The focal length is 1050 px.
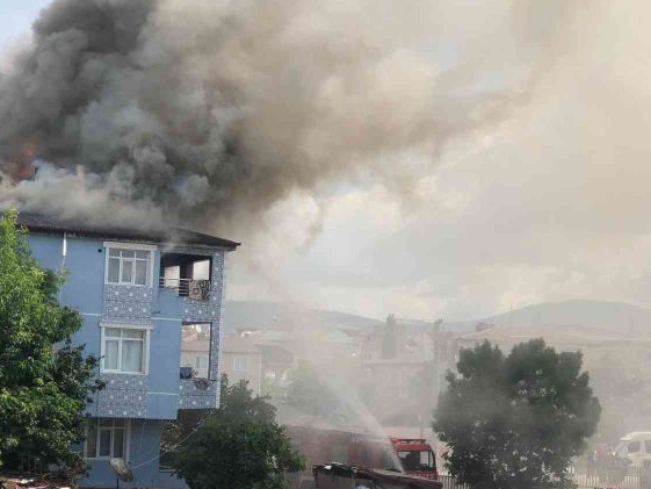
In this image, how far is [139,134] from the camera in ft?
120

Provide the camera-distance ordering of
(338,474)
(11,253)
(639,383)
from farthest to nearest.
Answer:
1. (639,383)
2. (338,474)
3. (11,253)

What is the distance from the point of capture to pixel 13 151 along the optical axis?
133ft

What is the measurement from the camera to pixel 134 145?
3651cm

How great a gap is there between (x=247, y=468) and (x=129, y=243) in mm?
8581

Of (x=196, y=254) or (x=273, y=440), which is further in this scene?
(x=196, y=254)

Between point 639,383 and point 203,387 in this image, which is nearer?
point 203,387

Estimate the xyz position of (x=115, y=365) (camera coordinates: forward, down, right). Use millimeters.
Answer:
(33240, 3786, -6580)

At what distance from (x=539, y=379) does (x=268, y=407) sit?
34.2ft

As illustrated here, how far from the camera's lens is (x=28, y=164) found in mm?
40057

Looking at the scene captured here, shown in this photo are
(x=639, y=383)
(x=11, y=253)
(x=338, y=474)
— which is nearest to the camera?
(x=11, y=253)

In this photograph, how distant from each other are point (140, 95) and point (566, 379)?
59.6 feet

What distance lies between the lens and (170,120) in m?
37.6

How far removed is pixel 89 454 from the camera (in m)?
33.5

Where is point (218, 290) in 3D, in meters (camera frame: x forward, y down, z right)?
(35.14, 1.54, -3.55)

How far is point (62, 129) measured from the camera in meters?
39.3

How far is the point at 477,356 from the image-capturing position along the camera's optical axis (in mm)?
38541

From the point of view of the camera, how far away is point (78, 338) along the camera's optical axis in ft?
107

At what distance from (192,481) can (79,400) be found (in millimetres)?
3930

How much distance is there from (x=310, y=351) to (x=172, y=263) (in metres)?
23.2

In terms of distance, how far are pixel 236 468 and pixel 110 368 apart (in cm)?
603

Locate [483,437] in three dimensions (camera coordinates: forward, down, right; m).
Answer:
(37.39, 6.89, 5.64)
